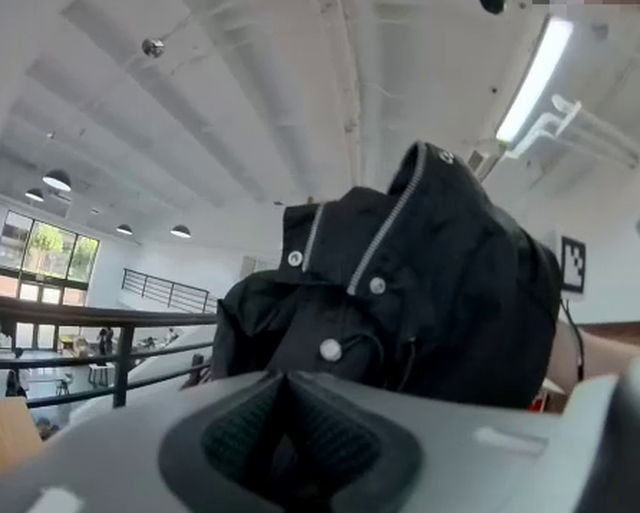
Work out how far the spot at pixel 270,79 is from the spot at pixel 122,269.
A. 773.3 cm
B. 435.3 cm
A
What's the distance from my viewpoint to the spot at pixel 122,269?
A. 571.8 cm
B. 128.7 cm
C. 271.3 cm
A
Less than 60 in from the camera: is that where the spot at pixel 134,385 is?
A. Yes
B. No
A
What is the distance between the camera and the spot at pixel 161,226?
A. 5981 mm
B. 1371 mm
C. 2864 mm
A
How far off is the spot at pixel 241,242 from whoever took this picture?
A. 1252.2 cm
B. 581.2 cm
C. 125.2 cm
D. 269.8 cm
B
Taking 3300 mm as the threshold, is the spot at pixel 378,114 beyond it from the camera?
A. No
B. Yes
A
